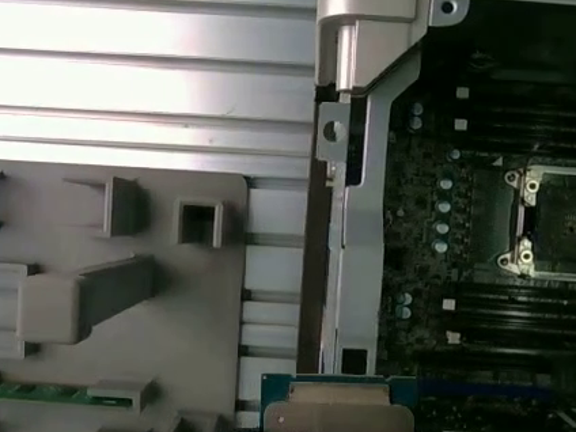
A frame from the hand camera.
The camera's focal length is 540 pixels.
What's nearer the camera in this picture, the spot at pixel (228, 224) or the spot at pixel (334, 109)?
The spot at pixel (334, 109).

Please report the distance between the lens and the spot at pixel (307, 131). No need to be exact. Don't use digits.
Three hundred eighty-one millimetres.

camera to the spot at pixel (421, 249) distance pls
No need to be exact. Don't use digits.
Three hundred fifty-six millimetres.

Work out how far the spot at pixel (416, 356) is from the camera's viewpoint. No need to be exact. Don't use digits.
Three hundred fifty-seven millimetres.

